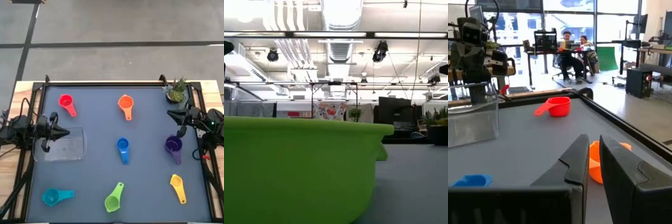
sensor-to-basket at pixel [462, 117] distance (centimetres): 45.2
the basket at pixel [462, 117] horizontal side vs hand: left
